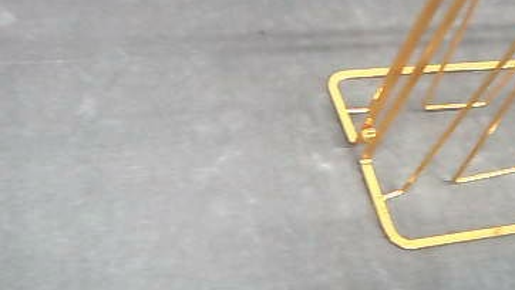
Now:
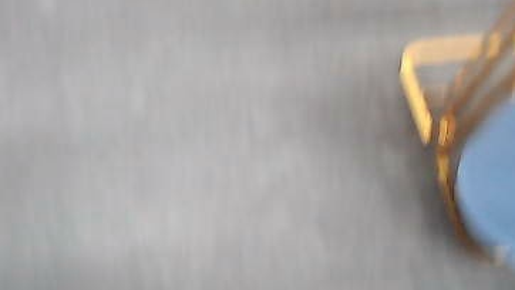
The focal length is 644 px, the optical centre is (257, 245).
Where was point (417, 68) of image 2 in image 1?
[341, 87]
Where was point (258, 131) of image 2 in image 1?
[199, 135]
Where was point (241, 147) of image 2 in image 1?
[183, 148]
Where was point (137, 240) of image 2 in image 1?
[83, 226]
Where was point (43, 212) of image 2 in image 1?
out of view
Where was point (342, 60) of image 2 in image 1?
[275, 80]
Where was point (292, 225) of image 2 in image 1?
[230, 217]
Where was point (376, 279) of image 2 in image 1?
[308, 265]
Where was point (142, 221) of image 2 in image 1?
[89, 209]
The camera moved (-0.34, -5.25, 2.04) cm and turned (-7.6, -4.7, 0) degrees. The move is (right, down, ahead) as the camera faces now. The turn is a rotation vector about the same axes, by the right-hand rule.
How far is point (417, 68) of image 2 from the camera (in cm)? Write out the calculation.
In image 1: (341, 87)
Lens distortion: small
Corrected for the turn = (341, 87) rotated by (7.6, 4.7, 0) degrees = (400, -10)
Disparity in y = -10 - 68 = -78 px
Pixels from centre = -10 - 245 = -255 px
Depth = (focal length × move down - pixels from centre × move ahead) / disparity = (644 × (-5.25) - (-255) × 2.04) / (-78) = (-3381 - (-520.2)) / (-78) = -2860.8 / (-78) = 36.7 cm
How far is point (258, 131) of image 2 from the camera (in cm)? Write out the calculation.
In image 1: (199, 135)
Lens distortion: small
Corrected for the turn = (199, 135) rotated by (7.6, 4.7, 0) degrees = (251, 45)
Disparity in y = 45 - 131 = -86 px
Pixels from centre = 45 - 245 = -200 px
Depth = (focal length × move down - pixels from centre × move ahead) / disparity = (644 × (-5.25) - (-200) × 2.04) / (-86) = (-3381 - (-408)) / (-86) = -2973 / (-86) = 34.6 cm
